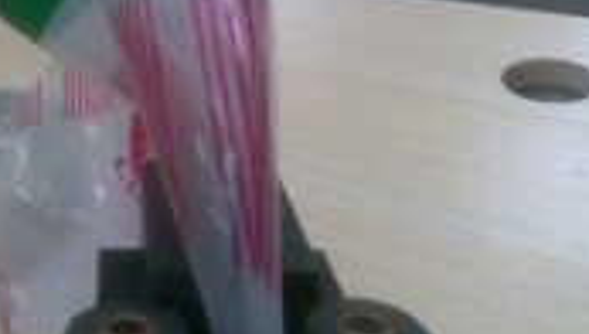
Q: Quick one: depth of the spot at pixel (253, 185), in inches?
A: 3.0 inches
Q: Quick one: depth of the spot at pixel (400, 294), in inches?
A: 13.1 inches
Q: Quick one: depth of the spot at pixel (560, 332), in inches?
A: 12.4 inches
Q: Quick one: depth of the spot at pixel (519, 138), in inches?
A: 16.5 inches
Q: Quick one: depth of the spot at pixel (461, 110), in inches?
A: 17.4 inches
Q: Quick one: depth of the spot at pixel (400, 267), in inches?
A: 13.6 inches
